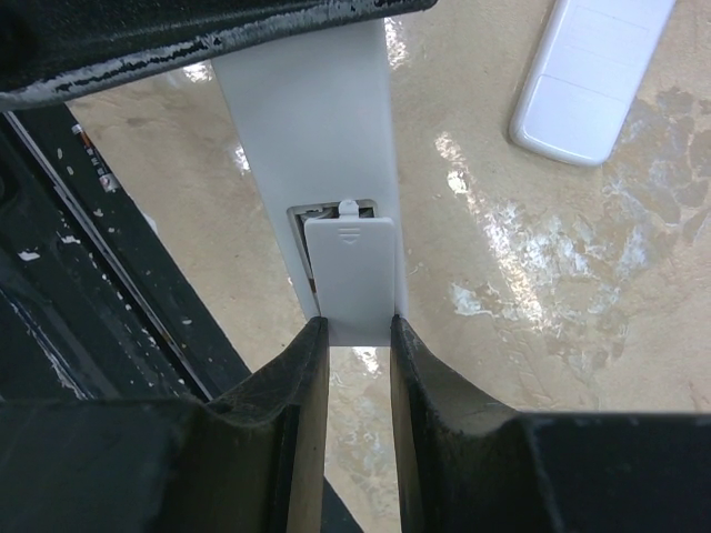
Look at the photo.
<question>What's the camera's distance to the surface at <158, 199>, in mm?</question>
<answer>258 mm</answer>
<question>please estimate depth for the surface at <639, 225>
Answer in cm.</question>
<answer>25.0 cm</answer>
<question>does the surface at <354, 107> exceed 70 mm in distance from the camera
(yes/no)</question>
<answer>yes</answer>
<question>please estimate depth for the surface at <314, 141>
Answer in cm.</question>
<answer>10.0 cm</answer>
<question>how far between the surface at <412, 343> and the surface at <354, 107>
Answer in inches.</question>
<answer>2.3 in</answer>
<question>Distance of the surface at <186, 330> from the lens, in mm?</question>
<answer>279 mm</answer>
